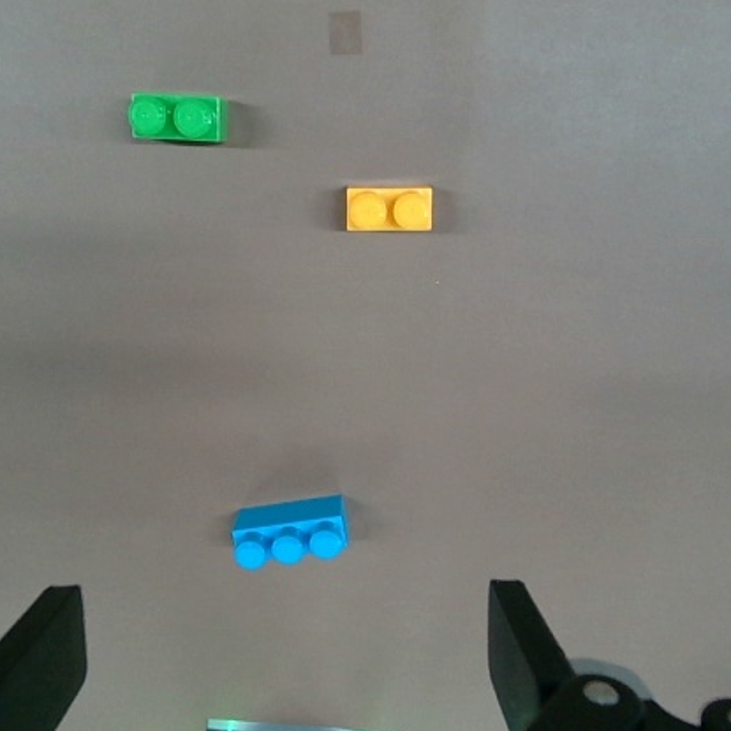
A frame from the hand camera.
Q: If the yellow block at (x=404, y=206) were knocked directly away from the blue brick at (x=286, y=531), would it slide toward the right or left edge of the picture?
A: right
Q: In top-left-origin pixel coordinates, is the y of the blue brick at (x=286, y=531) minus the y of the green two-stud brick at (x=169, y=117) negative or positive?
A: positive
Q: Suppose a toss meant for the blue brick at (x=286, y=531) hit the yellow block at (x=404, y=206) instead. Did it go wide to the right or left of the target, as seen by the camera?
A: right
Q: If the picture were flipped upside down, would the yellow block at (x=404, y=206) be below the blue brick at (x=286, y=531)?
A: yes
